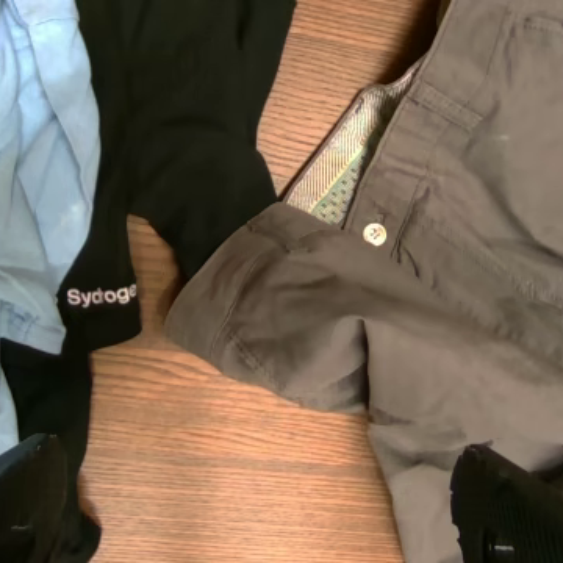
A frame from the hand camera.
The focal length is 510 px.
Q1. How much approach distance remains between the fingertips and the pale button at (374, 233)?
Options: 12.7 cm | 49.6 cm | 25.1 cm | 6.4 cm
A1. 25.1 cm

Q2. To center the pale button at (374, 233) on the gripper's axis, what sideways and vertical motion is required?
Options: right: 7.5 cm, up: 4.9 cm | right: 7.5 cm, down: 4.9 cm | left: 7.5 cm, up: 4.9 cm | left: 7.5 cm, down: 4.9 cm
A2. right: 7.5 cm, down: 4.9 cm

